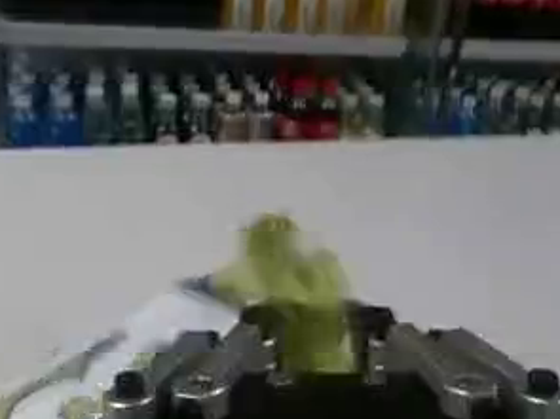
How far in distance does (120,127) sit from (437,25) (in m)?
0.72

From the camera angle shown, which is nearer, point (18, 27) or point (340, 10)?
point (18, 27)

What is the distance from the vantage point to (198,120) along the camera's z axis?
54.09 inches

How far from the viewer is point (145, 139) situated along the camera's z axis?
1.36 m

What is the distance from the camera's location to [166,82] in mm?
1433

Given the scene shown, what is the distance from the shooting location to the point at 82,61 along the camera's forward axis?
1.42 metres

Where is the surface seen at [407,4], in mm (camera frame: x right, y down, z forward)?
(296, -478, 1428)

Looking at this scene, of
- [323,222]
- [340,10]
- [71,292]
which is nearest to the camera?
[71,292]

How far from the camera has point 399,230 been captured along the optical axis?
0.52m

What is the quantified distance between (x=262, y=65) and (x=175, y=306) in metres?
1.22

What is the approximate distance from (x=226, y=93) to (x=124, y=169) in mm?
883

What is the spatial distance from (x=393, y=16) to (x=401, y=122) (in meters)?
0.26

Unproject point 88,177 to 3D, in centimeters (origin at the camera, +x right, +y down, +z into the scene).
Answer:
(-16.3, -2.8, 53.1)

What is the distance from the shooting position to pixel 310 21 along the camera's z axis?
1.35 meters

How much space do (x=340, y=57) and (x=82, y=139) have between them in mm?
695

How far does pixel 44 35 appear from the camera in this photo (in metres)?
1.17

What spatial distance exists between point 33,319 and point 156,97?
40.86 inches

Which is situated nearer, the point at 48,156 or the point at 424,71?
the point at 48,156

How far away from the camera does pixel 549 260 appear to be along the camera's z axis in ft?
1.65

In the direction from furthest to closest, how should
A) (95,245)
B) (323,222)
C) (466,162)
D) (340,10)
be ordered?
1. (340,10)
2. (466,162)
3. (323,222)
4. (95,245)

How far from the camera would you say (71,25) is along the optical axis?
117.4 centimetres

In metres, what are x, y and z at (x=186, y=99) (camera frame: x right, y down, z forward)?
(-0.212, -0.252, 1.412)

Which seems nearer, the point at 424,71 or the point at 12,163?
the point at 12,163
